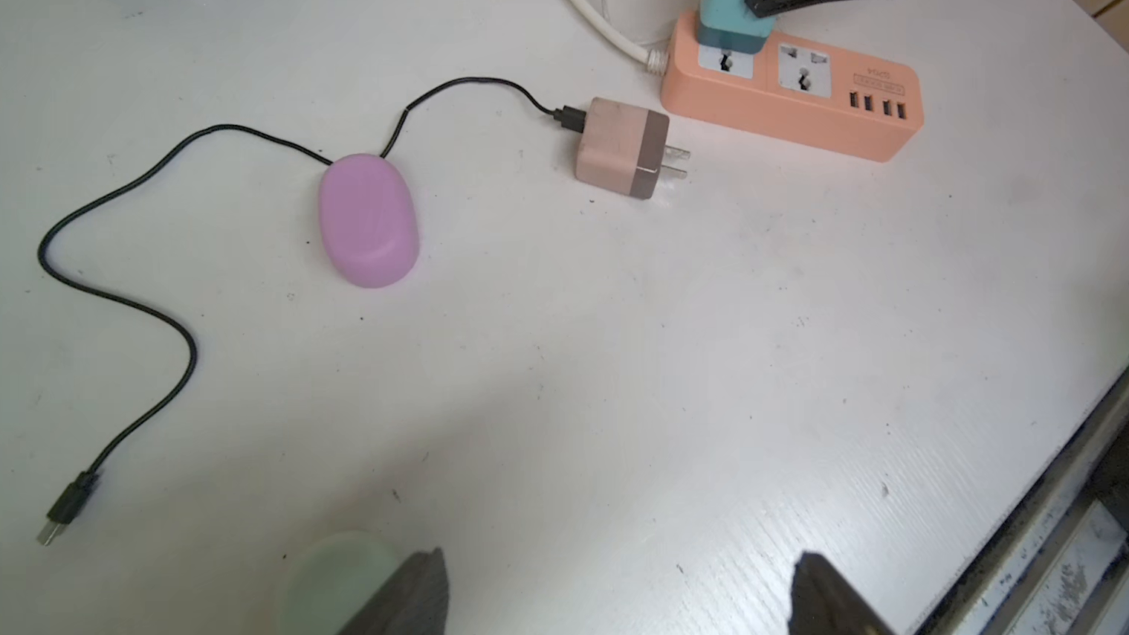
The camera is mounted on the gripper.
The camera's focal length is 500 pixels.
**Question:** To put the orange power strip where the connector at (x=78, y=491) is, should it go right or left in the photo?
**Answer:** left

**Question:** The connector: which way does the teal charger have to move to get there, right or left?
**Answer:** left

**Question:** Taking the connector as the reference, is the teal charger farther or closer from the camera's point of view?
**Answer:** farther

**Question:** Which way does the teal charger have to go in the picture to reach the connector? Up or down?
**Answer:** down

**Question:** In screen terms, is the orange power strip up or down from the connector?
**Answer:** up

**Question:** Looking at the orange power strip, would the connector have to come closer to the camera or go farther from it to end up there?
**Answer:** farther

